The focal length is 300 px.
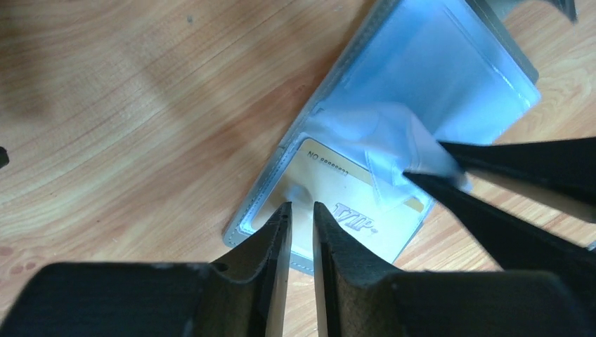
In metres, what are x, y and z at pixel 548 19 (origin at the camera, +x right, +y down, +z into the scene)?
(0.124, -0.077, 0.152)

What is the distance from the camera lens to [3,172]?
11.3cm

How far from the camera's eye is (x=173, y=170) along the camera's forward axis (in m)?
0.131

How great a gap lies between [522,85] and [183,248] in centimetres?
19.1

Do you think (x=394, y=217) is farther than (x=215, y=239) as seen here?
Yes

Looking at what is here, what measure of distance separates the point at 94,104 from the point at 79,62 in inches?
0.58

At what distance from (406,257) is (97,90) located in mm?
192

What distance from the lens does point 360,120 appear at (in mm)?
142

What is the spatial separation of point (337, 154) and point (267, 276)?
0.303 ft

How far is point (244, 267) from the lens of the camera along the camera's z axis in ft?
0.236

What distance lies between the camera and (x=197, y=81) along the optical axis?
0.388 ft

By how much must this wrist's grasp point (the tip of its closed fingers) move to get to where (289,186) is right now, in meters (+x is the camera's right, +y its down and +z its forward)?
(-0.006, -0.010, 0.001)

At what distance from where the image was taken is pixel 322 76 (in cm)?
13.2

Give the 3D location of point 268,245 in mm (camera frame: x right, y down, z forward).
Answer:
(-10, 22, 90)

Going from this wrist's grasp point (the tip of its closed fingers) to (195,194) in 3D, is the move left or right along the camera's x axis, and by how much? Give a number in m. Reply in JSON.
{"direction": "left", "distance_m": 0.048}

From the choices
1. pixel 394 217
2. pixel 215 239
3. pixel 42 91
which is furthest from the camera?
pixel 394 217

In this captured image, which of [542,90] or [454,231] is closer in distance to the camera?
[542,90]

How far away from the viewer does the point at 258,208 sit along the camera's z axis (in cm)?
15.1

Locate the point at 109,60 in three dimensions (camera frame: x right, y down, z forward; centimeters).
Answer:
(-6.9, -3.9, 10.7)

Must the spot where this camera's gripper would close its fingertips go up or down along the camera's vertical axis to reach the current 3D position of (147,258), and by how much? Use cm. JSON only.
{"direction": "down", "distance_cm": 2.5}

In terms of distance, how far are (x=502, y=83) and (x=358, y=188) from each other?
3.52 inches

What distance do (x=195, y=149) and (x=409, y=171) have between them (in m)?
0.102

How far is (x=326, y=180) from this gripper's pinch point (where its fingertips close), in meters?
0.019

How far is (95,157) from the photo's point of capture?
0.120m

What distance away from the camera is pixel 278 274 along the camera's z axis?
80mm

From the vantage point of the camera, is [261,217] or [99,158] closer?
[99,158]

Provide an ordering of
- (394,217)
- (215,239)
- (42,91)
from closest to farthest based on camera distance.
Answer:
1. (42,91)
2. (215,239)
3. (394,217)
